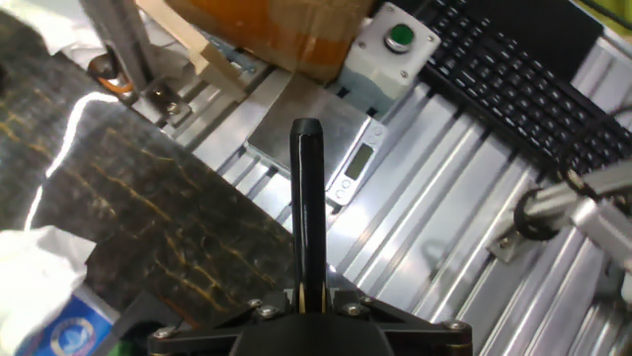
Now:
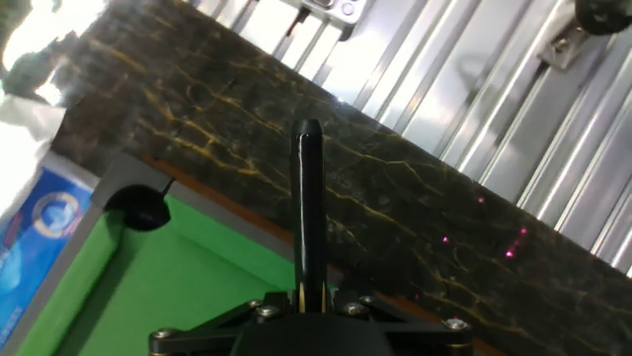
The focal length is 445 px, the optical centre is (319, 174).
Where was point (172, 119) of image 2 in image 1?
[184, 262]
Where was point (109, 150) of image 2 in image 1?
[123, 284]
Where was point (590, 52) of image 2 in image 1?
[527, 252]
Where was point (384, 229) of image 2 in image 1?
out of view
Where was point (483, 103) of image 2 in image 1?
[442, 281]
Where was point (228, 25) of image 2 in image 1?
[244, 192]
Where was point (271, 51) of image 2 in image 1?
[275, 217]
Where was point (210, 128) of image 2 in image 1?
[214, 274]
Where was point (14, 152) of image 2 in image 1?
[52, 279]
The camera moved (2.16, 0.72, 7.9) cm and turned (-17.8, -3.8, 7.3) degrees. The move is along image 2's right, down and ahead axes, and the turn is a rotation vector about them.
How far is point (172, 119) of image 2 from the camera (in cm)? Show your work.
Same point in image 1: (184, 262)
Lens distortion: small
Without the rotation = (184, 262) rotated by (17.8, 3.8, -7.3) degrees = (221, 136)
Disparity in x = 221 - 172 = 49 px
Pixels from centre = 221 - 319 = -98 px
Depth = (focal length * move right - pixels from centre * move ahead) / disparity = (445 * 2.16 - (-98) * 7.9) / 49 = (961.2 - (-774.2)) / 49 = 1735.4 / 49 = 35.4 cm
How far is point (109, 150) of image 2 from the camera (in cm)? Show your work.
Same point in image 1: (123, 284)
Lens distortion: small
Without the rotation = (123, 284) rotated by (17.8, 3.8, -7.3) degrees = (169, 164)
Disparity in x = 169 - 109 = 60 px
Pixels from centre = 169 - 319 = -150 px
Depth = (focal length * move right - pixels from centre * move ahead) / disparity = (445 * 2.16 - (-150) * 7.9) / 60 = (961.2 - (-1185)) / 60 = 2146.2 / 60 = 35.8 cm
